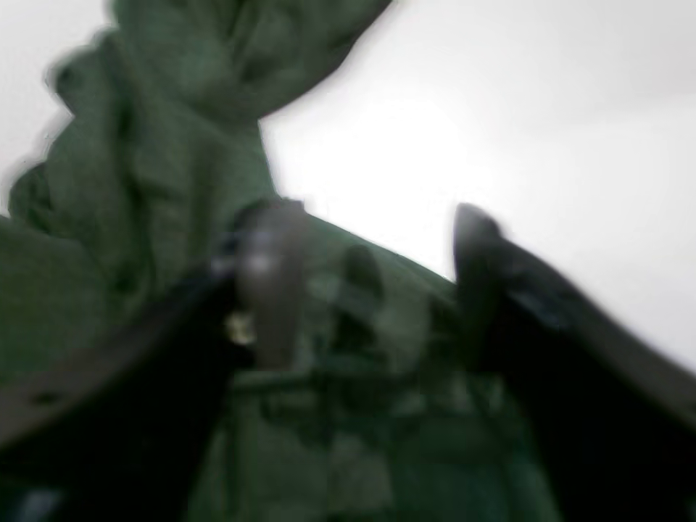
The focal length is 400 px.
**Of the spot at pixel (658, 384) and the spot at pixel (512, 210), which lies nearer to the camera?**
spot at pixel (658, 384)

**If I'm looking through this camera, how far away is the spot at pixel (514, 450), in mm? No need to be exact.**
170

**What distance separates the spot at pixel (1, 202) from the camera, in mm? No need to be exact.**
238

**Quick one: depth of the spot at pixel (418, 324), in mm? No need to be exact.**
188

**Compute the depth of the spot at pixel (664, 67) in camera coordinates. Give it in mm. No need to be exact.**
171

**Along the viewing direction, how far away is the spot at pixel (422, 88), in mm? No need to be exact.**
192

